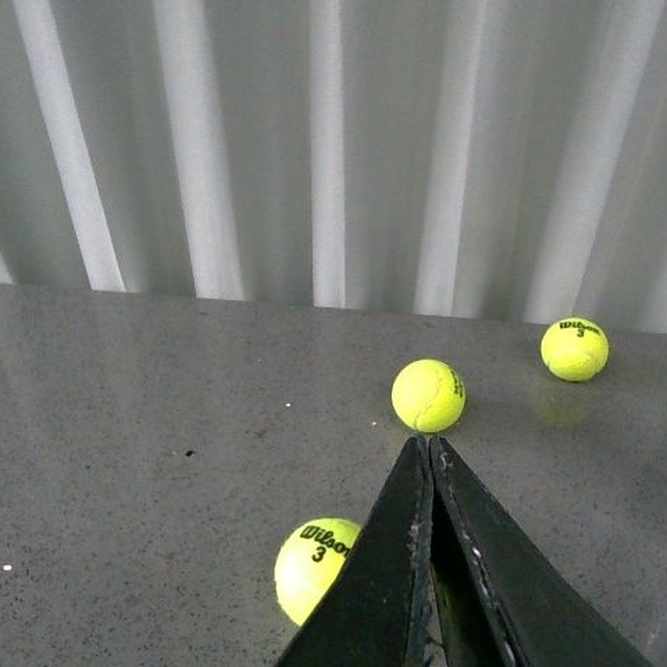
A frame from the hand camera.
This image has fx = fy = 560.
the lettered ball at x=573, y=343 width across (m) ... 0.067
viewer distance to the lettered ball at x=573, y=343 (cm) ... 57.3
